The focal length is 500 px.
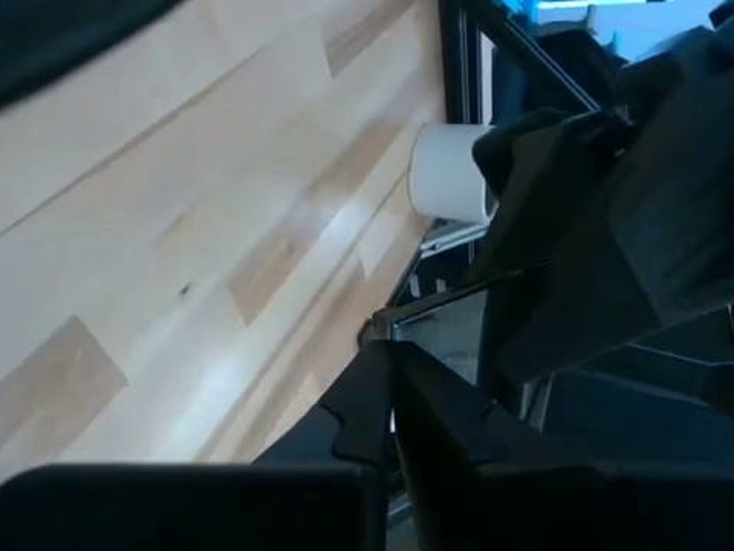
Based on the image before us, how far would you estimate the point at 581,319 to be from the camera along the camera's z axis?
0.380 feet

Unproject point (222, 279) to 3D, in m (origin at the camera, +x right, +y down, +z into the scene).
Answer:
(-0.081, 0.002, 0.273)

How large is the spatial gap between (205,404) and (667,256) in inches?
9.56

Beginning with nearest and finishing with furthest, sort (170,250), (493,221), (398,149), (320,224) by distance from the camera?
(493,221)
(170,250)
(320,224)
(398,149)

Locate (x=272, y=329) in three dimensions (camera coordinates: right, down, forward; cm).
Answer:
(-6.3, 3.6, 32.7)

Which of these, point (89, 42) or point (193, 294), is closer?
point (89, 42)

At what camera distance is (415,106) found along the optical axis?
18.78 inches

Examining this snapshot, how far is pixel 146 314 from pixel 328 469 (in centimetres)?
21.9

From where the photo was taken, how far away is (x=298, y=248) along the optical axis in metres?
0.34

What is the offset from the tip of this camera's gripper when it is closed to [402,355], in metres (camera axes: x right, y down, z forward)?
(0.001, -0.005, -0.013)

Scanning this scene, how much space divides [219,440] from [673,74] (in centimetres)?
28.1

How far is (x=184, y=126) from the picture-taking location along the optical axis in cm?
23.1

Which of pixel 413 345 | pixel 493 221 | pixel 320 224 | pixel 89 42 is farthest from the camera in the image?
pixel 320 224

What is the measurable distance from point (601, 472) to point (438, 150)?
47.0cm

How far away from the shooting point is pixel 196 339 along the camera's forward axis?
0.26m

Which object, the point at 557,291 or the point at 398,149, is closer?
the point at 557,291

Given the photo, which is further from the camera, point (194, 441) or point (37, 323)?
point (194, 441)

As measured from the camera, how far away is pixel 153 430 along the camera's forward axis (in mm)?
245

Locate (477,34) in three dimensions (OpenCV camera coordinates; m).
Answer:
(0.118, -0.258, 0.536)

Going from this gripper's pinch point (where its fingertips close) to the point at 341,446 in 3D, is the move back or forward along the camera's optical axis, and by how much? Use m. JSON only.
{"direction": "back", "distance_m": 0.048}

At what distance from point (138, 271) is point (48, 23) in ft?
0.33

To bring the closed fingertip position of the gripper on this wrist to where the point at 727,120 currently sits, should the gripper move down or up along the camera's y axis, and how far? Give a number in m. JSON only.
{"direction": "up", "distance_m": 0.053}

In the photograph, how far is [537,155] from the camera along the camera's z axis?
161 mm

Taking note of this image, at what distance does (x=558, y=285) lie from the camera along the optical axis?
116mm

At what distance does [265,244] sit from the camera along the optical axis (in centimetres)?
30.4

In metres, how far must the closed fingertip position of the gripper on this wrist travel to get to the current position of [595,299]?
0.05
